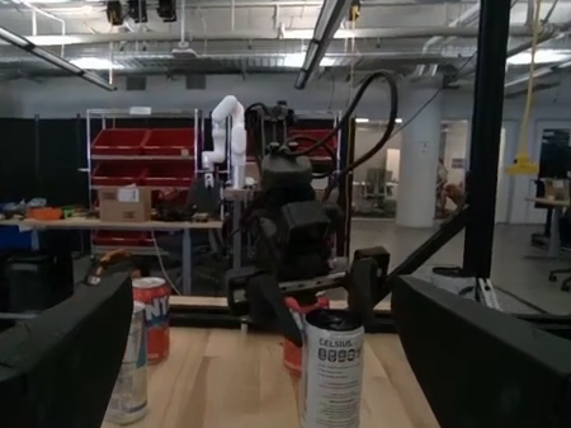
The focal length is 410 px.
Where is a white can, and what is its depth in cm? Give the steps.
Pixel: (330, 389)
Endpoints: (303, 379), (361, 381)
Size in pixels = sqrt((361 - 303)^2 + (381 - 379)^2) = 58 px
Actual size: about 5.4 cm
Distance from the camera = focal length * actual size / size in pixels = 410 * 5.4 / 58 = 38.2 cm
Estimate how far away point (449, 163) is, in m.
5.181
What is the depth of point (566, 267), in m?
4.528
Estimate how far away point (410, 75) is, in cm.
522.5
